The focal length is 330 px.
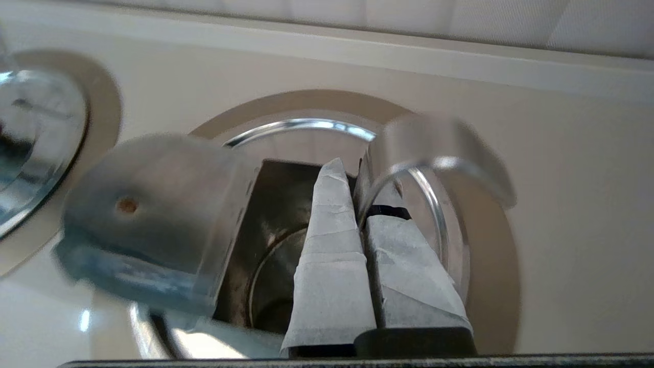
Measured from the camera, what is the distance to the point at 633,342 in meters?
0.196

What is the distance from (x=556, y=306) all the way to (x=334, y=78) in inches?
10.27

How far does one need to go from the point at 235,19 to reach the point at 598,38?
0.336 meters

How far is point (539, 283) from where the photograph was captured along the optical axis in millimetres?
220

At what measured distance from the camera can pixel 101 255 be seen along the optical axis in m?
0.217

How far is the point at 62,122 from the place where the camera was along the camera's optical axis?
13.60 inches

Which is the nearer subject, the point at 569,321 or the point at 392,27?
the point at 569,321

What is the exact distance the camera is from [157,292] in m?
0.221

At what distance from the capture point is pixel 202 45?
1.223 feet

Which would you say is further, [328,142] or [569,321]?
[328,142]

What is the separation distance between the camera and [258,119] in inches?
12.13

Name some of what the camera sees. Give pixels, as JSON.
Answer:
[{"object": "thin handle", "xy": [440, 148]}]

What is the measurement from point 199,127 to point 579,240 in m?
0.327

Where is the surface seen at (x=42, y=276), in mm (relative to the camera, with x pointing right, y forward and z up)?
(-240, 272, -77)

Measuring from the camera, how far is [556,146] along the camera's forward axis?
26.6cm

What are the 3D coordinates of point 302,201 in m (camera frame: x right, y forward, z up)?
(-0.022, 0.266, -0.014)

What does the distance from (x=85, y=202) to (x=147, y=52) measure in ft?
0.736
